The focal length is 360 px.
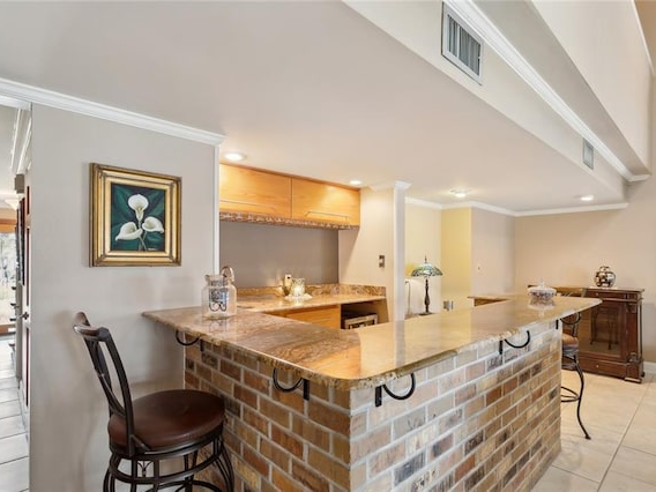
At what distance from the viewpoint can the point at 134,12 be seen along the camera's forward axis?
3.52ft

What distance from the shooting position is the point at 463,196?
14.5ft

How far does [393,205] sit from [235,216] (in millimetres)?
1629

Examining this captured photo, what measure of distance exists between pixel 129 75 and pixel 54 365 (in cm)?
137

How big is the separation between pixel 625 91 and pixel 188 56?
11.2ft

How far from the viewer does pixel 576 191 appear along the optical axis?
3.96 metres

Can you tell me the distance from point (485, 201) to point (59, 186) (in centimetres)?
457

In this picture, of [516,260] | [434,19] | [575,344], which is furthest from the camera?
[516,260]

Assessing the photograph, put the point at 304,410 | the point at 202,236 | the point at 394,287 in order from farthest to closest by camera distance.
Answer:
1. the point at 394,287
2. the point at 202,236
3. the point at 304,410

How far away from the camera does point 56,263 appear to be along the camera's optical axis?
167 cm

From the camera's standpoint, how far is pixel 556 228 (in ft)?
17.2

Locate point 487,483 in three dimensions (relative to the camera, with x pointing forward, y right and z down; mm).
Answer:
(1625, 721, 1072)

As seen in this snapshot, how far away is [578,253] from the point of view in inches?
196

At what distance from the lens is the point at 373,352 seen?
1.10 meters

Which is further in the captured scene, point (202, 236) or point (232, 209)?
point (232, 209)

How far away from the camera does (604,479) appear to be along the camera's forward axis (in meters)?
2.16

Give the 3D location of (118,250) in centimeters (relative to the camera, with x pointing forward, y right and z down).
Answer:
(185, -110, 2)

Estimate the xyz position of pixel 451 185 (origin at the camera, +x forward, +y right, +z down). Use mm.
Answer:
(3757, 1284, -634)

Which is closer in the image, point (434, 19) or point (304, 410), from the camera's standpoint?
point (304, 410)

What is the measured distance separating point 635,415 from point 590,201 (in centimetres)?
264

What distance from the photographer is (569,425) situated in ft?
9.29

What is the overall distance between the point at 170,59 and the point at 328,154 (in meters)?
1.41

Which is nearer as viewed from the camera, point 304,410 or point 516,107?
point 304,410
